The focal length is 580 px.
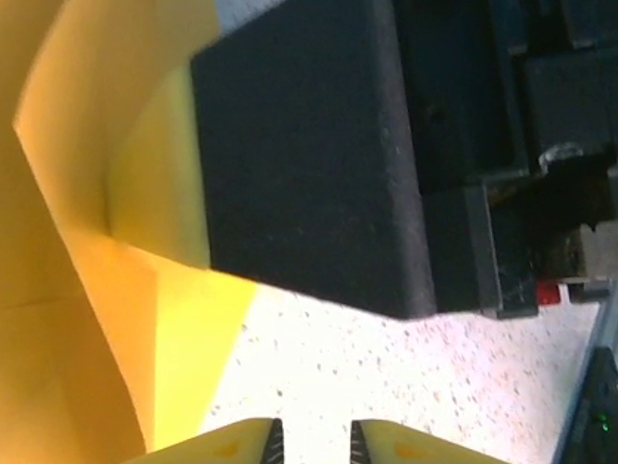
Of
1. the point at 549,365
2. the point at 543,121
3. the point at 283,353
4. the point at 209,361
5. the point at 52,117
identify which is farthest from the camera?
the point at 549,365

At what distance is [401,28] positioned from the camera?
0.314 feet

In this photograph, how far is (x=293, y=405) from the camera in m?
0.19

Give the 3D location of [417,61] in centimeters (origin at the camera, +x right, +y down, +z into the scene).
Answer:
(1.8, -2.8, 9.6)

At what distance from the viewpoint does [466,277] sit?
91mm

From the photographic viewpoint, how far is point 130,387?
0.456 ft

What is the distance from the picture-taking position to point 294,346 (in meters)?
0.20

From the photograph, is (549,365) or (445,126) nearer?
(445,126)

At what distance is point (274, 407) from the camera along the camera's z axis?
0.18 m

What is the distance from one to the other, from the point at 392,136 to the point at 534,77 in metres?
0.03

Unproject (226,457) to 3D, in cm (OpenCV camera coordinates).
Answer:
(-1.1, 3.0, 7.5)

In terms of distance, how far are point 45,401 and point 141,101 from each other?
83 millimetres

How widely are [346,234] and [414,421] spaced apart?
17.9cm

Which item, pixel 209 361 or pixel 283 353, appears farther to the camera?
pixel 283 353

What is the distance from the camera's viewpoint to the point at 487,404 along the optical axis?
0.30 m

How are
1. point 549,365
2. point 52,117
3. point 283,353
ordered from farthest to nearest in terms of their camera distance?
point 549,365 > point 283,353 > point 52,117

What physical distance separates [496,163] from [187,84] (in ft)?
0.17

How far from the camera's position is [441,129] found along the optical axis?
0.308 ft

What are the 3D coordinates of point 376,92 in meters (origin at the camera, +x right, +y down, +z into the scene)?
(0.010, -0.022, 0.090)

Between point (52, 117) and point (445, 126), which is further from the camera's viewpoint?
point (52, 117)

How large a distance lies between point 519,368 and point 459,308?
0.907 feet

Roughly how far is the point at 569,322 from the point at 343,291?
39.4 centimetres

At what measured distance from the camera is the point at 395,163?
8.9 cm
